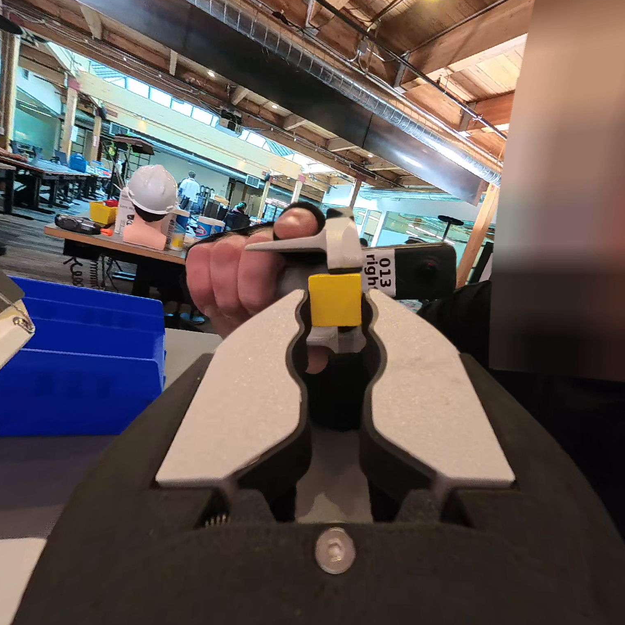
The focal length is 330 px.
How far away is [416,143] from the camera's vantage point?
191.62 inches

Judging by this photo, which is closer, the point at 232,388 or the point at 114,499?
the point at 114,499

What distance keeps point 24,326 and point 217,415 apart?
188mm

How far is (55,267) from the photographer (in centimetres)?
345.4

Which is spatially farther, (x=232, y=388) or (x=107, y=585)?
(x=232, y=388)

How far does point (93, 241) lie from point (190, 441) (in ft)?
5.694

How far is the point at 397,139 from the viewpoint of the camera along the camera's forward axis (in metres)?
4.709

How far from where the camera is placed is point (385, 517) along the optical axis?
13.42 inches

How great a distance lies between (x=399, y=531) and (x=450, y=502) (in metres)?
0.016

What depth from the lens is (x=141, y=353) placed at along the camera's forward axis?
54.5 cm

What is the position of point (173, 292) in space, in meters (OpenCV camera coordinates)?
(-0.896, -0.122, 2.243)

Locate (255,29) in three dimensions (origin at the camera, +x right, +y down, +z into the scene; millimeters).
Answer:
(-514, -2625, 3215)

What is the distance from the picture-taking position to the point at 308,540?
4.9 centimetres

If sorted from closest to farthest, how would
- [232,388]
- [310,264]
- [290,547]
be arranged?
[290,547]
[232,388]
[310,264]

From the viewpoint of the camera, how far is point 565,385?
31.3 centimetres

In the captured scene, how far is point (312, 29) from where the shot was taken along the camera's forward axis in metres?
3.495

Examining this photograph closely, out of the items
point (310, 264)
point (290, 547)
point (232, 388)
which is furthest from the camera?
point (310, 264)

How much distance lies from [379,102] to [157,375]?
14.239 ft

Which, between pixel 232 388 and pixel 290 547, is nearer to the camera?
pixel 290 547

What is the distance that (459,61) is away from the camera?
10.421 feet

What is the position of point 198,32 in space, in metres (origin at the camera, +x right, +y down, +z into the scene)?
(-1.127, -2.806, 3.518)

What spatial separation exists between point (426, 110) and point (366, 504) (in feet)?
17.618

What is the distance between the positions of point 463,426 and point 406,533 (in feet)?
0.095
